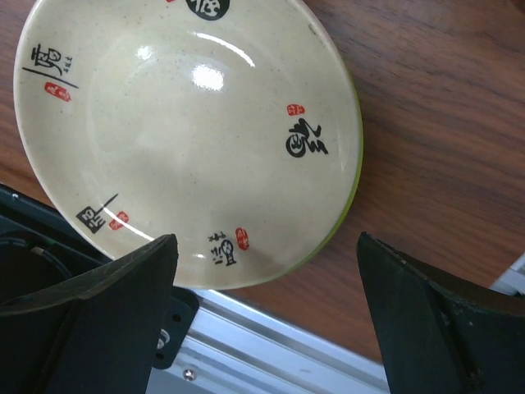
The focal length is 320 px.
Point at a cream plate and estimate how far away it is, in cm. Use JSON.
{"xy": [199, 121], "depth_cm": 14.8}
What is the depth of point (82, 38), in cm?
13.3
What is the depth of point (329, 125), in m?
0.13
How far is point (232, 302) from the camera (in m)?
0.20
